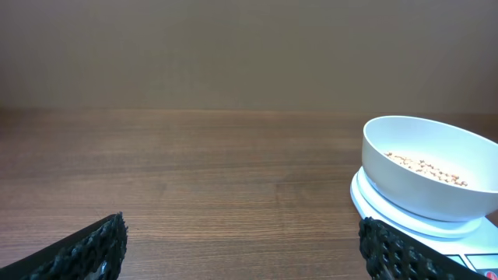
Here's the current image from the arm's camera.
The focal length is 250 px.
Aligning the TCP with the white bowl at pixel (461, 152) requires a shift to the right.
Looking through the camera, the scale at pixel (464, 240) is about twenty-eight centimetres away.
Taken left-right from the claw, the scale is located twenty-four centimetres to the right.
